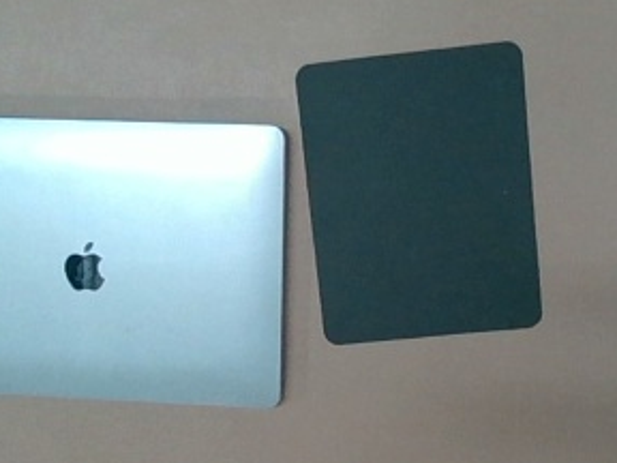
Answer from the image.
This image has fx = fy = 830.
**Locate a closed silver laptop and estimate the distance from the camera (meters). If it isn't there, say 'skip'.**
(84, 262), 0.636 metres

